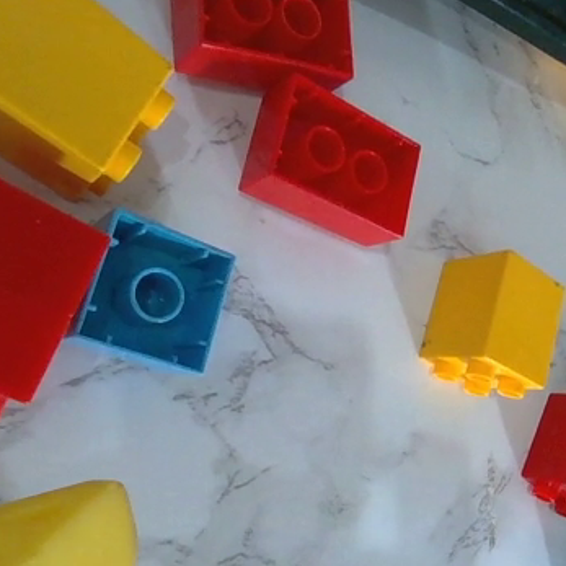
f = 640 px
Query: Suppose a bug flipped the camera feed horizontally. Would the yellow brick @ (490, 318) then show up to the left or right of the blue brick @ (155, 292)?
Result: Left.
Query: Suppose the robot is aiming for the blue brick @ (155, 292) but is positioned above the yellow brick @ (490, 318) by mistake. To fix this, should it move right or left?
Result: Left.
